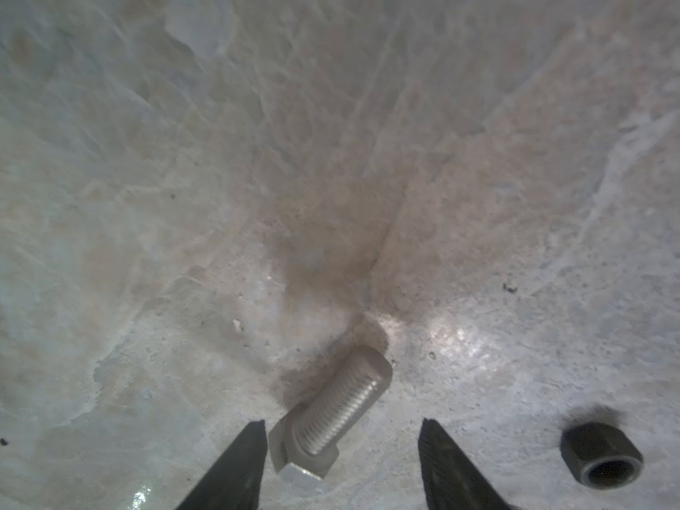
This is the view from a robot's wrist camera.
Which is the more faraway one, pixel [108, 302] or pixel [145, 47]?

pixel [108, 302]

Report the depth value at the stubby silver bolt at [340, 404]. Measure in inches. Just the number.

3.5

Depth estimate for pixel [253, 267], please. Measure in inches. Just the number.

3.6

Which lies at the greater depth: pixel [501, 197] or pixel [590, 385]?

pixel [590, 385]

Compute the depth difference, pixel [89, 362] minus pixel [547, 119]. Measure in inches. Just the number.

1.7

Estimate how far pixel [253, 267] lies from the stubby silver bolt at [340, 404] in the physical scene. Measure in inches. Just the number.

1.9

Straight-line distance, pixel [145, 47] to pixel [108, 302]? Measure in inches. Just the number.

3.0

